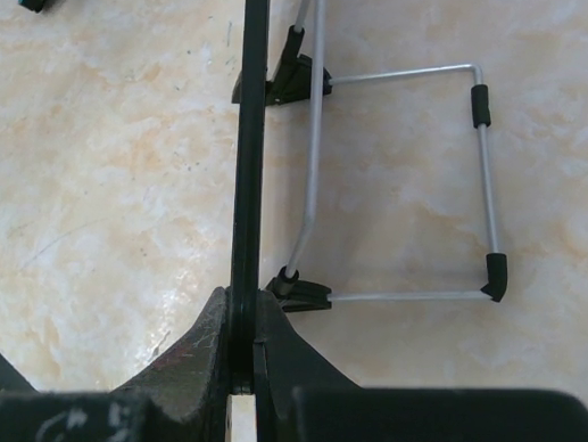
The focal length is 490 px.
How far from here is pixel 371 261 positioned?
1.033ft

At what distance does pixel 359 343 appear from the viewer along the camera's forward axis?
30.3 centimetres

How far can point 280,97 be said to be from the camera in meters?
0.365

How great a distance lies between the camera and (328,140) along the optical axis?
1.147ft

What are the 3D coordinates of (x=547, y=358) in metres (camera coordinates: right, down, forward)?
(0.135, 0.073, 0.268)

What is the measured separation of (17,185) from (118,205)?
0.130 metres

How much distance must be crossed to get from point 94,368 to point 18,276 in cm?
12.5

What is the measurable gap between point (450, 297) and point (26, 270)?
1.150ft

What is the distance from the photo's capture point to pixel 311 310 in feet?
1.042

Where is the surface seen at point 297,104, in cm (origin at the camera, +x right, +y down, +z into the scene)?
(0.2, -8.6, 36.7)

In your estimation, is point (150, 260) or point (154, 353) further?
point (150, 260)

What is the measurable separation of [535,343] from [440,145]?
130 mm

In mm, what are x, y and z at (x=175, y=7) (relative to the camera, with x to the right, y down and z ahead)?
(-107, -192, 441)

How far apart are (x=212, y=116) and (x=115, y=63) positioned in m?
0.132

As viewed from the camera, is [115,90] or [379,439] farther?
[115,90]

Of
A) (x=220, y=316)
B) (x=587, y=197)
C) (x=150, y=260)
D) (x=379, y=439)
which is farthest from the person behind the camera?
(x=150, y=260)

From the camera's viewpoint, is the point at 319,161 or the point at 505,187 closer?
the point at 505,187

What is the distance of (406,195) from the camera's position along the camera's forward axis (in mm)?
319

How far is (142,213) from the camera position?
38.9cm

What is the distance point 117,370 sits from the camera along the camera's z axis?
0.356 metres

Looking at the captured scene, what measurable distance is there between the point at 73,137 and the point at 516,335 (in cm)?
39.2

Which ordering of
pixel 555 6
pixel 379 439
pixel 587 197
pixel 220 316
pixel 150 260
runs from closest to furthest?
1. pixel 379 439
2. pixel 220 316
3. pixel 587 197
4. pixel 555 6
5. pixel 150 260

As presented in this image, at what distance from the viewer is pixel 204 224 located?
36.6cm
